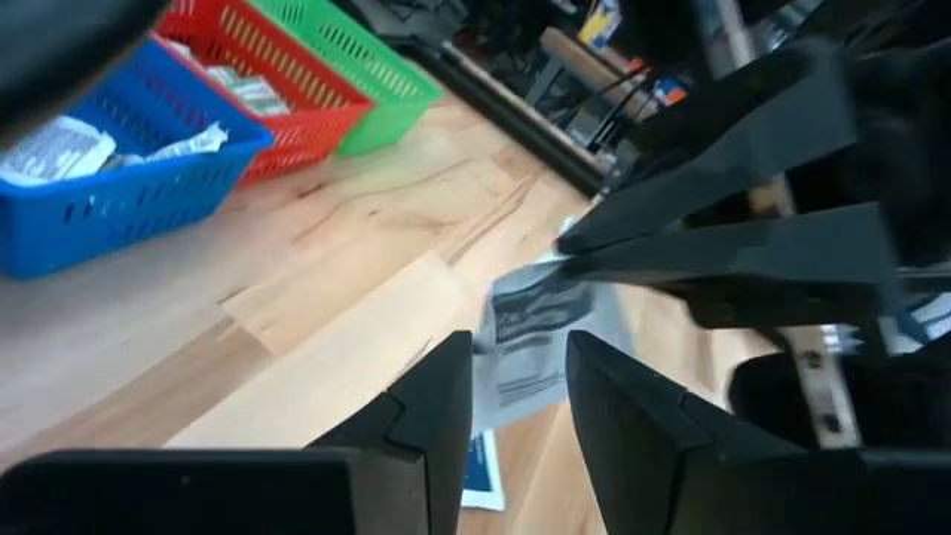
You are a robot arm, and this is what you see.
[request] how far should the hand go to the side and up or down to be in front of the blue bin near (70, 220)
[metres] Answer in JSON. Use signs: + is right and down.
[reply] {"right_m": -0.157, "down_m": -0.014}
[request] How far is it, along the gripper's heading, from the fingertips to the blue bin? [metres] Answer in JSON.
[reply] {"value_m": 0.070}
